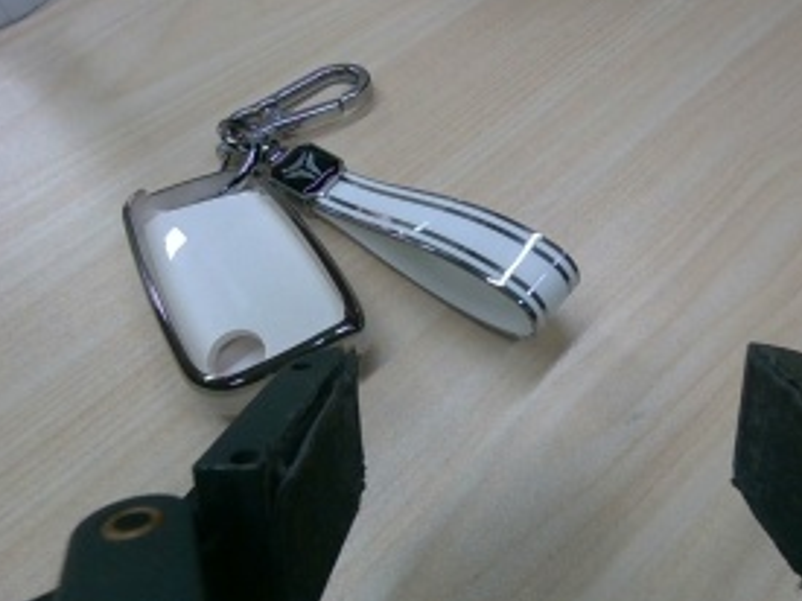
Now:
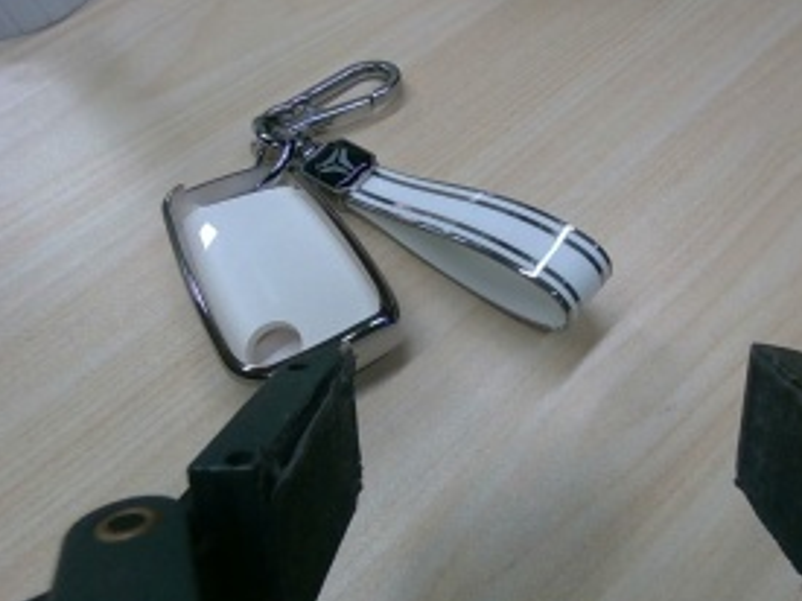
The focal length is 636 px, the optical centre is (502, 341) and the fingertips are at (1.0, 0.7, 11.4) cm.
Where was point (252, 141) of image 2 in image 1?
[217, 145]
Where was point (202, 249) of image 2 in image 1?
[166, 255]
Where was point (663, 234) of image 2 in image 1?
[632, 242]
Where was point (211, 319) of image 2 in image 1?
[170, 327]
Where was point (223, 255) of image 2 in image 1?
[186, 261]
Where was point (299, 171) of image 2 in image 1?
[265, 177]
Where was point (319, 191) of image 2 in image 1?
[285, 196]
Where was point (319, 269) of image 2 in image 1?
[284, 276]
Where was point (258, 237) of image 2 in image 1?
[222, 243]
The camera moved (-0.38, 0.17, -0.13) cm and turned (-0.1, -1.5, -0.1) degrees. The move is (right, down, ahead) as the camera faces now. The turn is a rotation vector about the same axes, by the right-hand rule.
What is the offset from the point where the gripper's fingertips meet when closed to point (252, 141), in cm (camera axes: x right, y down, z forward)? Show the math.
In image 1: (217, 145)
Lens distortion: small
Corrected for the turn = (217, 145) rotated by (0.1, 1.5, 0.1) degrees = (237, 146)
Disparity in x = 237 - 252 = -15 px
Pixels from centre = 237 - 502 = -265 px
Depth = (focal length * move right - pixels from centre * move ahead) / disparity = (636 * (-0.38) - (-265) * (-0.13)) / (-15) = (-241.68 - 34.45) / (-15) = -276.13 / (-15) = 18.4 cm
Right of the camera = (x - centre x) * depth / focal length = (252 - 502) * 18.4 / 636 = -7.2 cm
Down from the camera = (y - centre y) * depth / focal length = (141 - 341) * 18.4 / 636 = -5.8 cm
Offset = (right, down, depth) - fingertips = (-7.2, -5.8, 18.4) - (1.0, 0.7, 11.4) = (-8.2, -6.5, 7.0) cm
Between the fingers? no
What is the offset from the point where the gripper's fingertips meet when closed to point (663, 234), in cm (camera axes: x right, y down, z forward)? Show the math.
In image 1: (632, 242)
Lens distortion: small, but there's too little parallax to triangulate reliably
Estimated depth ~ 16.8 cm
Right of the camera = (x - centre x) * depth / focal length = (663 - 502) * 16.8 / 636 = 4.3 cm
Down from the camera = (y - centre y) * depth / focal length = (234 - 341) * 16.8 / 636 = -2.8 cm
Offset = (right, down, depth) - fingertips = (4.3, -2.8, 16.8) - (1.0, 0.7, 11.4) = (3.3, -3.5, 5.4) cm
Between the fingers? no
